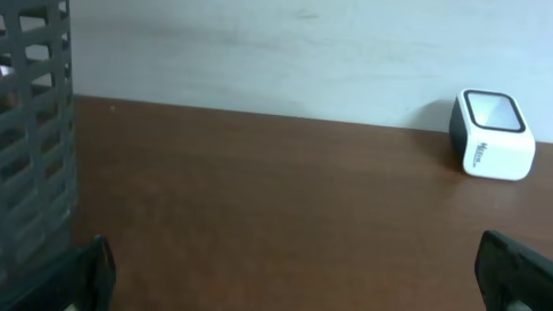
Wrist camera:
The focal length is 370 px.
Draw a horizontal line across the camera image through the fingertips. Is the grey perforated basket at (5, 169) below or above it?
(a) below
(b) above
b
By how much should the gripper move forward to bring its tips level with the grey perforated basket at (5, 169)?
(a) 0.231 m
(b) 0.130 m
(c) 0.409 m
b
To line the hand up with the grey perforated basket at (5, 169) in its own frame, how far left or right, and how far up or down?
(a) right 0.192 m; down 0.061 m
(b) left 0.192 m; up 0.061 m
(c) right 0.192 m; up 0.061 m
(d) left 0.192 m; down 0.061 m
d
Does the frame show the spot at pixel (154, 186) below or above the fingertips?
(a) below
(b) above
b
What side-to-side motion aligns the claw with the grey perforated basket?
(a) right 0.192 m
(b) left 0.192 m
b
